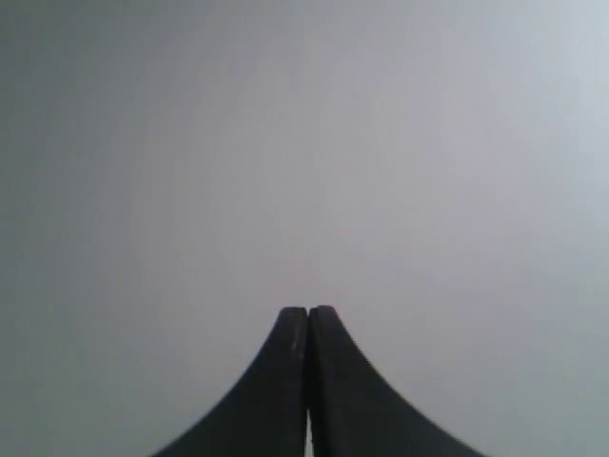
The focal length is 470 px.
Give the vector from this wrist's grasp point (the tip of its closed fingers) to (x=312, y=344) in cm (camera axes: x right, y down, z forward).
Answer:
(0.0, -0.6, -2.3)

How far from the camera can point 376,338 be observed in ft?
1.34

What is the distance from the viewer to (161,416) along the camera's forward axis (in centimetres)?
41.5

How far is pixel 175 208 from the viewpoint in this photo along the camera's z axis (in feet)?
1.41

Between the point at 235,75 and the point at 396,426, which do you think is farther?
the point at 235,75

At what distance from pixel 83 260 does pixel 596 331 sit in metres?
0.45

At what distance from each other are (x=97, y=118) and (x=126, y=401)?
0.26m

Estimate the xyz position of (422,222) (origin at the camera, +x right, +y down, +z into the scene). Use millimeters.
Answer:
(105, 11, 413)

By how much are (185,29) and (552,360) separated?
0.44m

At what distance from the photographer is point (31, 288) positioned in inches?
17.06

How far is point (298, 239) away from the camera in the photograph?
0.42m

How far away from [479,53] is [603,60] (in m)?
0.11

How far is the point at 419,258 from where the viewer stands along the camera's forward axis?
16.18 inches

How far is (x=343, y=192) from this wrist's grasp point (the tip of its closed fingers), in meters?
0.30

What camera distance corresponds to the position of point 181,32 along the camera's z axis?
1.444 feet

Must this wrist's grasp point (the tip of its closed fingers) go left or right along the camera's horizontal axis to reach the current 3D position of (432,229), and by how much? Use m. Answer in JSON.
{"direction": "right", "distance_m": 0.112}

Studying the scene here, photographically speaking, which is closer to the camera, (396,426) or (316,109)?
(396,426)

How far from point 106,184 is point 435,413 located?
0.35 metres

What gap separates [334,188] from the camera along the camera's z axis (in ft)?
1.38

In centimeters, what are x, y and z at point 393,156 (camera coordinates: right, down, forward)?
(8.1, -4.8, 41.9)

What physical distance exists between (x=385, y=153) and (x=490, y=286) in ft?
0.48

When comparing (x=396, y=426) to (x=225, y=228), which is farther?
(x=225, y=228)

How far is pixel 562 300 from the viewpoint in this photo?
40.1 cm

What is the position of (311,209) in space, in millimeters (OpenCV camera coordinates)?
(8, 0, 421)

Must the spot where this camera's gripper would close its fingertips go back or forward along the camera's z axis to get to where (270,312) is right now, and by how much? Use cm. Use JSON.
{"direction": "forward", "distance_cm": 29.7}
